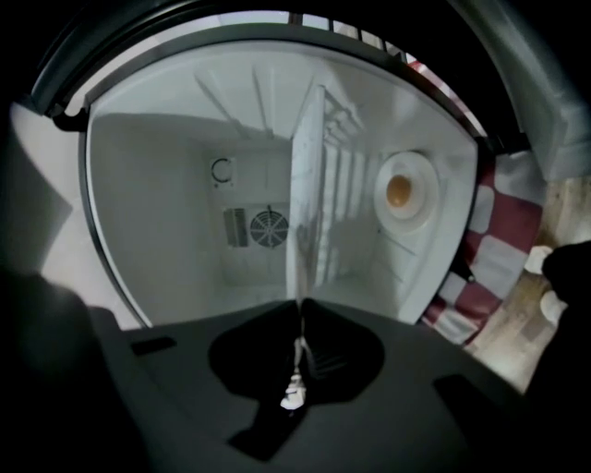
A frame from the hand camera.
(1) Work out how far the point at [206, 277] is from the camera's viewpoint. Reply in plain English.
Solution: Somewhere near 24.6 centimeters.
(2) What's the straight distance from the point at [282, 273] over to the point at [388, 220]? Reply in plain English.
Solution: They're about 27.1 centimeters apart.
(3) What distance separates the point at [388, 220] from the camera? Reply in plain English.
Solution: About 25.2 centimeters.
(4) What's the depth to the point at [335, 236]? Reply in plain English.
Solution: 32.4 centimeters.
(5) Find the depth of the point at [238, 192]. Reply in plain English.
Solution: It's 25.6 centimeters away.
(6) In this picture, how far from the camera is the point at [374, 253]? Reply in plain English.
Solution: The depth is 31.1 centimeters.
